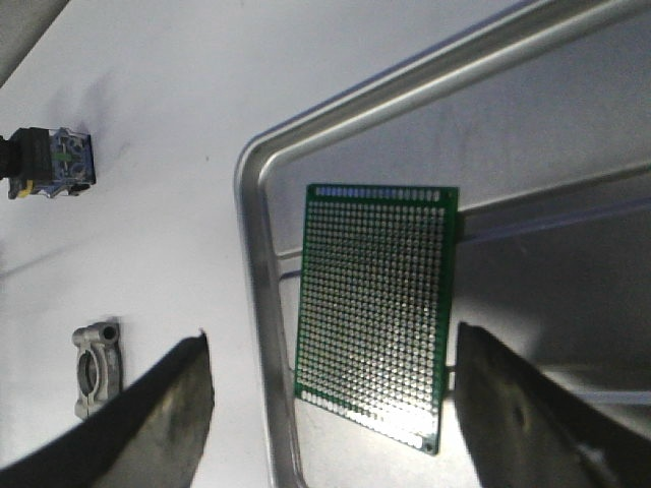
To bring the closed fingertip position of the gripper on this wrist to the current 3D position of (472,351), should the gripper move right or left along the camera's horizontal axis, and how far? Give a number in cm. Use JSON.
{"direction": "right", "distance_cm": 2.7}

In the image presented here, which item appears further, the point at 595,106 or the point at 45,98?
the point at 45,98

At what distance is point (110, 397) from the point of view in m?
0.28

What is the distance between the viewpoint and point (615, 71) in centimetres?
11.9

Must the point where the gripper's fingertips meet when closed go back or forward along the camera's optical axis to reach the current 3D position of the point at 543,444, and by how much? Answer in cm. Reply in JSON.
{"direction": "back", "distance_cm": 4.2}

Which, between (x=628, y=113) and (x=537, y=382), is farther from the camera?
(x=628, y=113)

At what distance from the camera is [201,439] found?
0.352ft

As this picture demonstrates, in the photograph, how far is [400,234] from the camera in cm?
15.6

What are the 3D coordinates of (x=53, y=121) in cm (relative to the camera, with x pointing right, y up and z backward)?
(-18.7, 7.7, -35.1)

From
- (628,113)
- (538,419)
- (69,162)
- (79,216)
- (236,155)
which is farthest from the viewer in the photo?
(79,216)

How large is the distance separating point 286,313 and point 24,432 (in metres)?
0.31

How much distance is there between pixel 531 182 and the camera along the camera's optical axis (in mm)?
131

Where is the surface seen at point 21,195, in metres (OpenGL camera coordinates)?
(-0.173, 0.021, -0.290)

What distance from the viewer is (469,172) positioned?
14.3cm

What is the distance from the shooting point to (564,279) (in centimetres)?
12.6

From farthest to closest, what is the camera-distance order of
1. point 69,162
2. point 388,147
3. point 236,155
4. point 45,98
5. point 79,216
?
point 45,98
point 79,216
point 69,162
point 236,155
point 388,147

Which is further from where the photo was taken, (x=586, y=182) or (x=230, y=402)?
(x=230, y=402)

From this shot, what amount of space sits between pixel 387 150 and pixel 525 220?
0.05 meters

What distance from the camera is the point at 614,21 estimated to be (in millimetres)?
119

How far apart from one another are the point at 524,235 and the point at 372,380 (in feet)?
0.22

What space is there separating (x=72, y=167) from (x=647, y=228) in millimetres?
290

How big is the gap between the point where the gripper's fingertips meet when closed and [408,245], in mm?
53

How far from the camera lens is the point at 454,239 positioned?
0.476ft

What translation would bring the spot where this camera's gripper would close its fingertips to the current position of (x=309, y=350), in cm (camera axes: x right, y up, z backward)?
(-0.8, -1.1, -6.5)

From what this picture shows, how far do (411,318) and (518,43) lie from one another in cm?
8.3

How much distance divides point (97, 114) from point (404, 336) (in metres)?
0.24

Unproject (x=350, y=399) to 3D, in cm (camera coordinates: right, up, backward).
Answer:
(0.9, -5.6, -17.0)
